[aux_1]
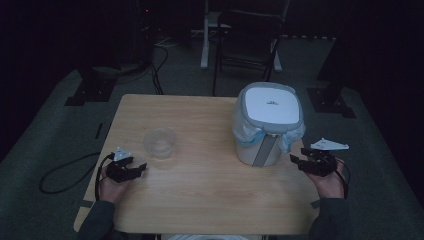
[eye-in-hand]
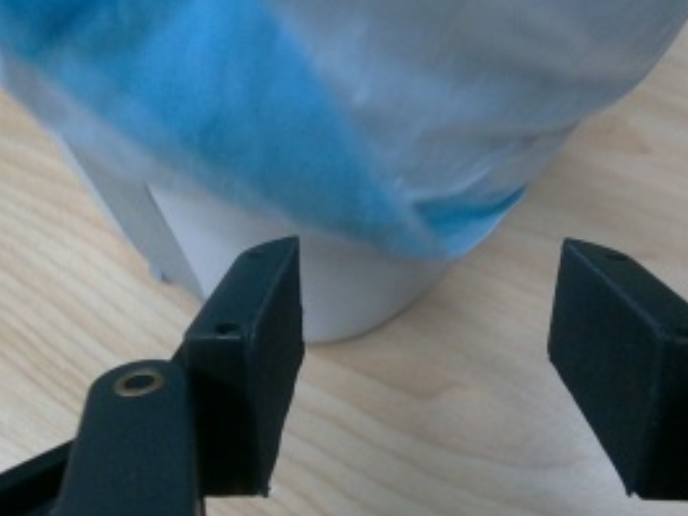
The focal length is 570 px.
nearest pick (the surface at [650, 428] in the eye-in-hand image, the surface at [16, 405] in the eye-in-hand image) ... the surface at [650, 428] in the eye-in-hand image
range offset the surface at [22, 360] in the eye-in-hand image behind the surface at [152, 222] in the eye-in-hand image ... 0.03 meters
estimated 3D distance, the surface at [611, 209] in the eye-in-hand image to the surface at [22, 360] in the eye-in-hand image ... 0.26 meters
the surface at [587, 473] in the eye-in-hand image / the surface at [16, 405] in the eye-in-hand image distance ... 0.21 meters
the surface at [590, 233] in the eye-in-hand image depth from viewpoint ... 0.25 meters
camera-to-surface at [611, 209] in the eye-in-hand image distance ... 0.26 meters
